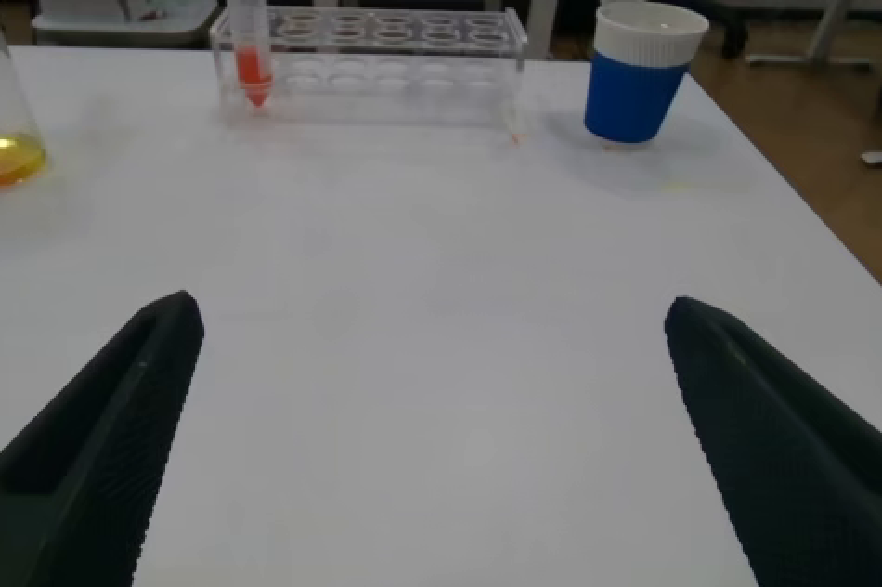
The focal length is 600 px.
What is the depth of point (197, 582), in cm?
22.8
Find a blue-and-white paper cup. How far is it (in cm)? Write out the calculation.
Location: (635, 91)
Edges: (594, 65), (682, 79)
Apparent span = √((682 - 594)² + (79 - 65)²) = 89 px
True span ≈ 6.4 cm
Depth = focal length · true span / apparent span = 600 · 6.4 / 89 = 43.1 cm
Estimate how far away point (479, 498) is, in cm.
25.6
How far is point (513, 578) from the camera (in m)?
0.232
